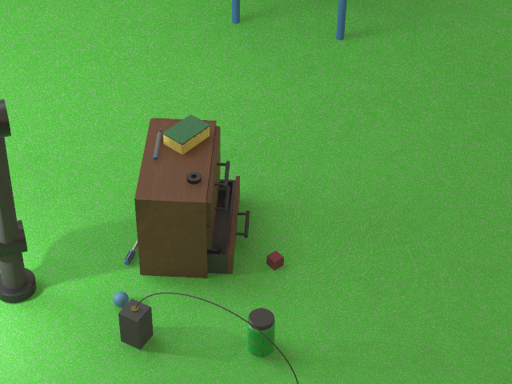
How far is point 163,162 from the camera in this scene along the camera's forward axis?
307.3 centimetres

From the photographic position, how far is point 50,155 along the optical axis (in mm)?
3522

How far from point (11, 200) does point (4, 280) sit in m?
0.318

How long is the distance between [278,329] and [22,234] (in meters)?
0.709

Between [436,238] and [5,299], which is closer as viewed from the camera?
[5,299]

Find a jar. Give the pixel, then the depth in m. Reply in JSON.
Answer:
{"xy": [255, 338], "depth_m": 2.879}

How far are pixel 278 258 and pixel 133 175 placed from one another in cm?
57.9

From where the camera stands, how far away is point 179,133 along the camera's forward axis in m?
3.104

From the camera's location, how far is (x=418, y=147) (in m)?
3.576

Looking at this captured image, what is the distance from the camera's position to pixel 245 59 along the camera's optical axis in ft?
12.871

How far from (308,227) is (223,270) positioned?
1.019 ft

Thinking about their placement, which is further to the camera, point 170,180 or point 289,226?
point 289,226

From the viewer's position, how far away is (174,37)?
4.020 meters

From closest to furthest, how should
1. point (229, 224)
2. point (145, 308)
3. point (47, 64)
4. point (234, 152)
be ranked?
point (145, 308), point (229, 224), point (234, 152), point (47, 64)

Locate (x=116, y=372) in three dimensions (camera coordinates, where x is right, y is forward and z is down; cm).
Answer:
(-35.2, 288.4, 45.4)

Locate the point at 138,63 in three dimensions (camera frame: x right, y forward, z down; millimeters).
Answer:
(-399, 3897, -437)

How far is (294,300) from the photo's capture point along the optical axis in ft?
10.102

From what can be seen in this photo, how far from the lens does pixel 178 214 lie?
9.789 ft

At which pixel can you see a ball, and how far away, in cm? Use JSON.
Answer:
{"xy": [121, 298], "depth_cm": 302.3}
